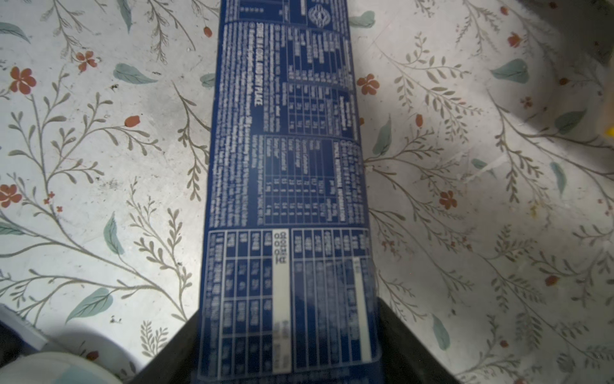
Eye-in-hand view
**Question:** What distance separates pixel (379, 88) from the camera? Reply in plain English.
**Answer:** The distance between the lens and pixel (379, 88) is 6.7 in.

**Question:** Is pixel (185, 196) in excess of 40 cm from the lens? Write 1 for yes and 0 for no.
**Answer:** 0

